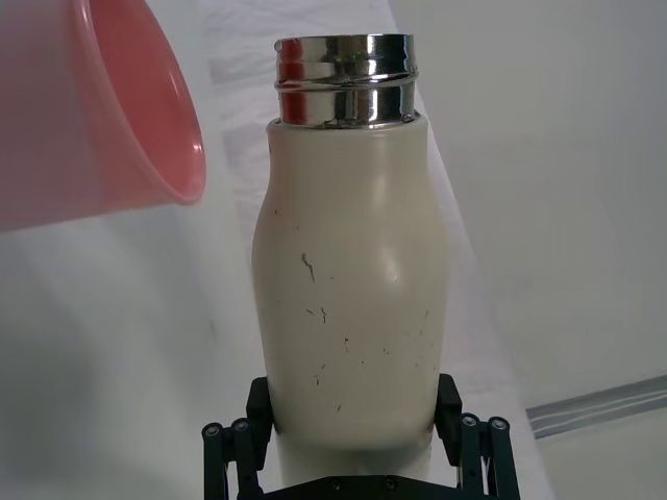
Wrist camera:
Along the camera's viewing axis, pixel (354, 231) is 11.7 cm out.
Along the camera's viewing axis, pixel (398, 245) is 12.1 cm out.
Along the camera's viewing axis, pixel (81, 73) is 8.5 cm out.
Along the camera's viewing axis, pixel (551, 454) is 71.7 cm out.
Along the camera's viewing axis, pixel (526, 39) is 71.5 cm out.
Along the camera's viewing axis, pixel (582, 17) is 71.5 cm out.
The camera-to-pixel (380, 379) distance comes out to 13.7 cm.
